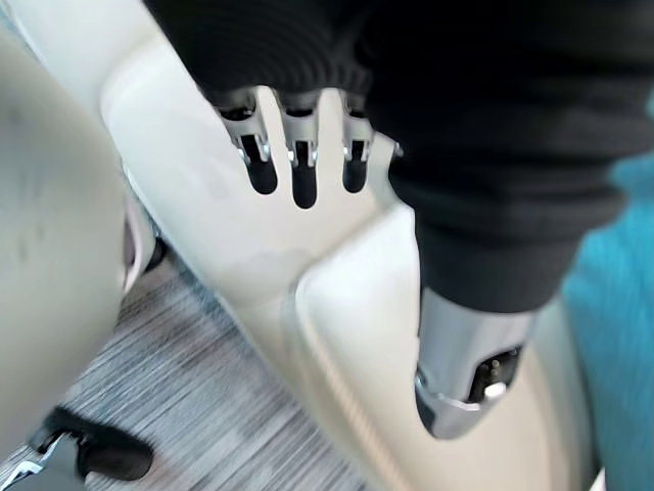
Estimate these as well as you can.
> the depth at the spot at pixel 457,400?
A) 0.078 m
B) 0.046 m
A
> 0.03 m: is the spot at pixel 547,113 farther than that from the camera?
A) Yes
B) No
A
> Farther one, the spot at pixel 304,104 or the spot at pixel 310,70?
A) the spot at pixel 304,104
B) the spot at pixel 310,70
A
> Which lies at a shorter distance from the camera: the spot at pixel 222,433 or the spot at pixel 505,345?
A) the spot at pixel 222,433
B) the spot at pixel 505,345
B
> the depth at the spot at pixel 110,390?
A) 1.181 m
B) 0.779 m
C) 0.514 m
C
